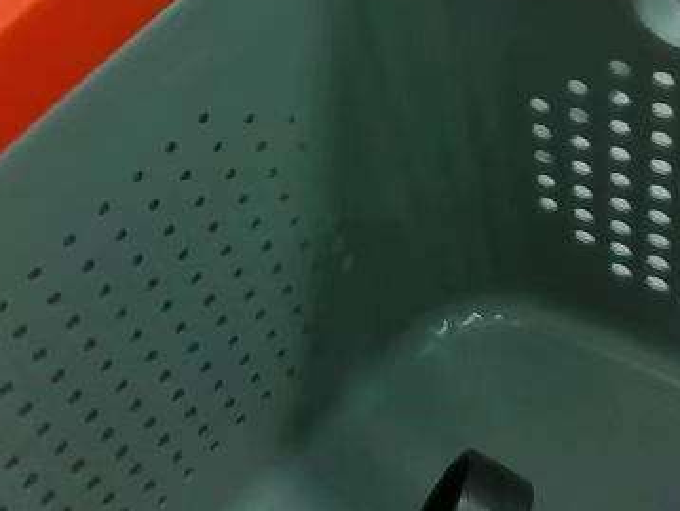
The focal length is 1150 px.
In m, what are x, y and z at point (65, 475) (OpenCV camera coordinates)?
(-0.066, 0.053, 0.280)

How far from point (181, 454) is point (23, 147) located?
121 millimetres

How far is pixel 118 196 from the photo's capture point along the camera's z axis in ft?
0.808

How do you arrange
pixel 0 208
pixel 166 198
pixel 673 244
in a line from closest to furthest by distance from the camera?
pixel 0 208 → pixel 166 198 → pixel 673 244

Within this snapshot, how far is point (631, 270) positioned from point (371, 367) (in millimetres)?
84

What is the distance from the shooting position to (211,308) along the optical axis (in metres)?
0.291

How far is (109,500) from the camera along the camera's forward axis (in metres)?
0.300

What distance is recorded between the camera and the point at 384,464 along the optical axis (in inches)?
13.68

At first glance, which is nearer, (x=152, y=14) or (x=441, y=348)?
(x=152, y=14)

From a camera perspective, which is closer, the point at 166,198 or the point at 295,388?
the point at 166,198

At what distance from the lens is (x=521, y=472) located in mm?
339

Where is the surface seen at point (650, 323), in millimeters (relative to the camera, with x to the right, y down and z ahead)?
(88, 19, 341)

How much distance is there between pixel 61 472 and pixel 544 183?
0.145 m

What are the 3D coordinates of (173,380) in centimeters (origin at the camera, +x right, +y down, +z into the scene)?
(-4.2, 3.2, 29.4)

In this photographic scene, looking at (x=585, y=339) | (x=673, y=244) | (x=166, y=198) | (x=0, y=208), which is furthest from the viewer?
(x=585, y=339)

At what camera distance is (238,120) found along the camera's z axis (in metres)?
0.263

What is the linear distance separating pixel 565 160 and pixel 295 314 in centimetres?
8.3

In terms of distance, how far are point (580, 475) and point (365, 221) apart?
0.094 m

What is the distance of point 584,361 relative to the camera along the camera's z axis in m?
0.352

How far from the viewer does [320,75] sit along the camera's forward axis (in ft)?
0.900

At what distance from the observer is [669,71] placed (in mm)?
256

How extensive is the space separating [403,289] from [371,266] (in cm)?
2.1

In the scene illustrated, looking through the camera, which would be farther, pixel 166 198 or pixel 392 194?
pixel 392 194
